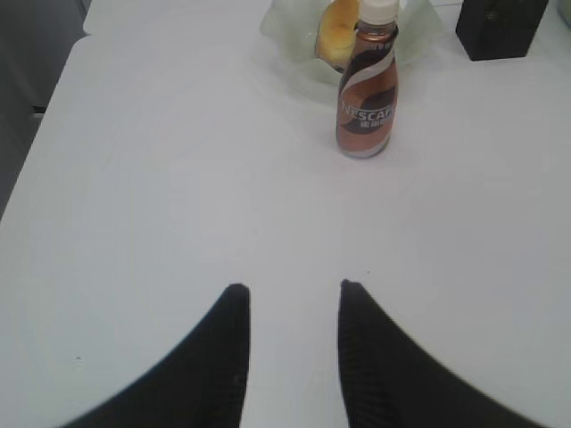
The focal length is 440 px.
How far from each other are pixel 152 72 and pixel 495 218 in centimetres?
45.4

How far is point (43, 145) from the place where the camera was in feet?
1.68

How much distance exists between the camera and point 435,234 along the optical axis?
0.41m

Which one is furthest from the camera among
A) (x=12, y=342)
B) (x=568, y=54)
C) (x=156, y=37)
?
(x=156, y=37)

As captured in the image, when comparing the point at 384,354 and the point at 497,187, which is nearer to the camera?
the point at 384,354

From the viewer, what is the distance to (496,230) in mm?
409

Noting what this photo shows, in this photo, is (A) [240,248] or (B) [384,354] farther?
(A) [240,248]

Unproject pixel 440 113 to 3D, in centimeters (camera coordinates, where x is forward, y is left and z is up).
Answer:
(51.1, -17.9, 9.9)

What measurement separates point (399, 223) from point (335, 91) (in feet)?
0.68

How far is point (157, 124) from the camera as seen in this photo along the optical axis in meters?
0.52

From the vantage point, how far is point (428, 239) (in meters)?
0.41

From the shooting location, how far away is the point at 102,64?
23.83 inches

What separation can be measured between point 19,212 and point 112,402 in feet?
1.49

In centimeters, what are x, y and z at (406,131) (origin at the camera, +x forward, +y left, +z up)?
(49.6, -13.6, 7.7)

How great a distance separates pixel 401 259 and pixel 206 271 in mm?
176

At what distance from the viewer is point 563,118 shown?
496 millimetres

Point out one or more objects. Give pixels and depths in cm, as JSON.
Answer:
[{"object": "bun", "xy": [337, 27], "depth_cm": 51.8}]

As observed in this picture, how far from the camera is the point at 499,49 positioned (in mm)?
559
